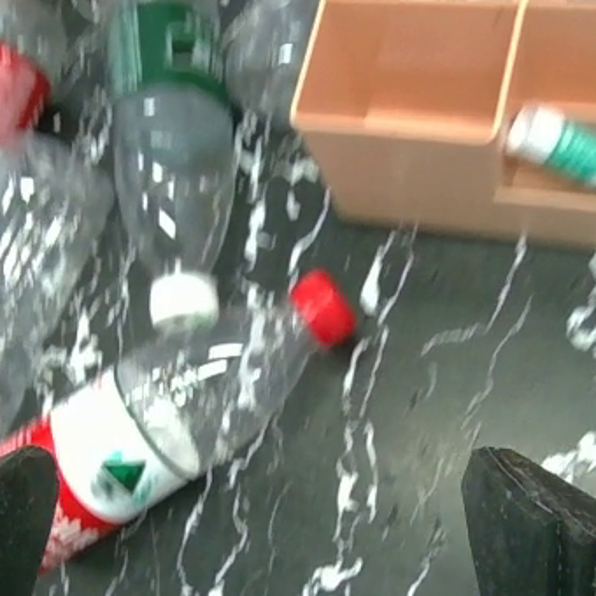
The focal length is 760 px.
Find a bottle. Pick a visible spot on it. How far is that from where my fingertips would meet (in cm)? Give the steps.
Where the fingertips would meet: at (256, 462), depth ≈ 14.9 cm
Bottle: at (170, 411), depth ≈ 32.4 cm
Ahead = object depth - fingertip depth = 32.4 - 14.9 = 17.5 cm
Right of the fingertips ≈ -4.6 cm
Down from the fingertips ≈ -0.1 cm
Total distance = √(ahead² + right² + down²) = √(17.5² + (-4.6)² + (-0.1)²) = 18.1 cm
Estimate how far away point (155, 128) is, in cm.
36.3
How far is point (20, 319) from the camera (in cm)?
38.3
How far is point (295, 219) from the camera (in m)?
0.396
